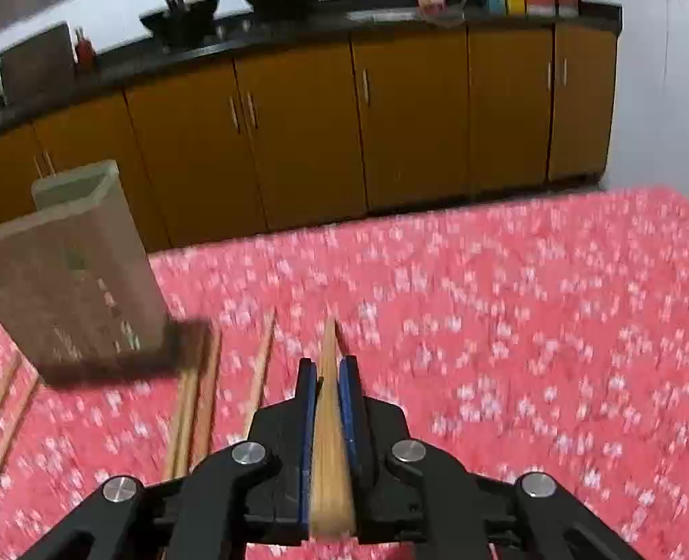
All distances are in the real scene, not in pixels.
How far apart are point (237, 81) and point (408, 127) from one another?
609 mm

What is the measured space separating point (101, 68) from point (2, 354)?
169.0 centimetres

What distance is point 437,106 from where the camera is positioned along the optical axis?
1.362 metres

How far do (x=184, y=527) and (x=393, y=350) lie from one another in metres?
0.247

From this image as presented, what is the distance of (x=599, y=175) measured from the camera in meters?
1.684

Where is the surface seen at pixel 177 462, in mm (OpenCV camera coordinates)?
(-101, 112, 223)

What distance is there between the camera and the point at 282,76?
1.211m

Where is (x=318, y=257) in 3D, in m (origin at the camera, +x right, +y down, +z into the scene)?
(-0.024, -0.021, 0.386)

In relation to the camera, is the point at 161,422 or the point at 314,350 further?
the point at 314,350

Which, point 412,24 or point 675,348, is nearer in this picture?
point 675,348

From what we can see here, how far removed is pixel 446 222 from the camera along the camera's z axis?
415 mm

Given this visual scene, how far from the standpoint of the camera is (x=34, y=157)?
1148mm

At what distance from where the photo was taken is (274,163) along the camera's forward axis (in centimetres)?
138.6

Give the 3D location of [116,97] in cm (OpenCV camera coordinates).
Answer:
(-73.9, -59.2, 112.3)

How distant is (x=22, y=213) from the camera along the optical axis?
49.24 inches

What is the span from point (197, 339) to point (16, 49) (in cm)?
203.1

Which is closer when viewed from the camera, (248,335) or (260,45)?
(248,335)

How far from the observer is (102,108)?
1.131 meters

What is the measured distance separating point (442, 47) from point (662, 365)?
1.310 meters

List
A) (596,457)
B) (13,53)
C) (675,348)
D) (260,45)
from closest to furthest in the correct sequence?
1. (596,457)
2. (675,348)
3. (260,45)
4. (13,53)

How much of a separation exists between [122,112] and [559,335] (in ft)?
4.518

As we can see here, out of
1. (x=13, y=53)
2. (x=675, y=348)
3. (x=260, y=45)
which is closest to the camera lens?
(x=675, y=348)

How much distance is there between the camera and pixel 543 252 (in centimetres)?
36.0
